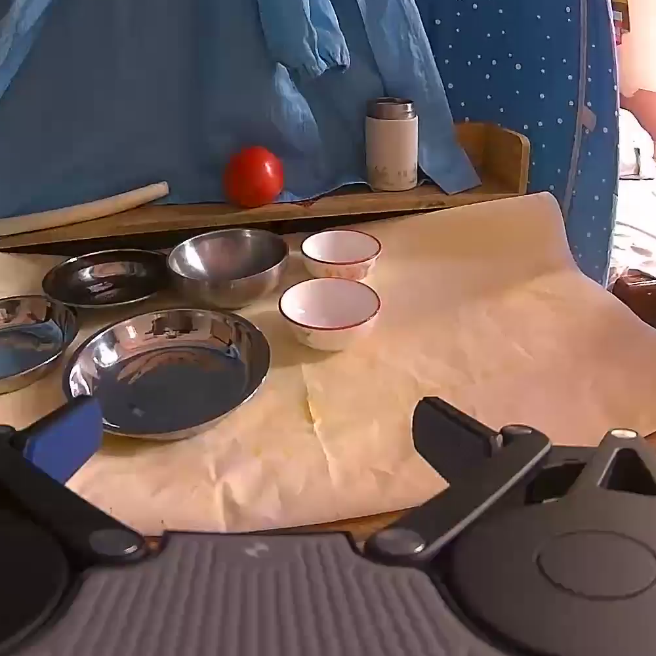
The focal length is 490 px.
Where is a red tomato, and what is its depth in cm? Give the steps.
Location: (252, 181)
Endpoints: (253, 146), (253, 206)
Size in the image = 206 - 146 = 60 px
Physical size ≈ 7.2 cm
Depth = focal length * physical size / size in the image = 490 * 7.2 / 60 = 58.8 cm
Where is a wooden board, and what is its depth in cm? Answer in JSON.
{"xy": [497, 151], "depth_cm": 58.5}
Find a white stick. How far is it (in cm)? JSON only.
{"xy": [132, 199], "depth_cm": 58.4}
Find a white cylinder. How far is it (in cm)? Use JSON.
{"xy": [391, 142], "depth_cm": 55.4}
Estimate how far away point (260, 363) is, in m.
0.369
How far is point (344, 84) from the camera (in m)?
0.571
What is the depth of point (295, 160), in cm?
59.8
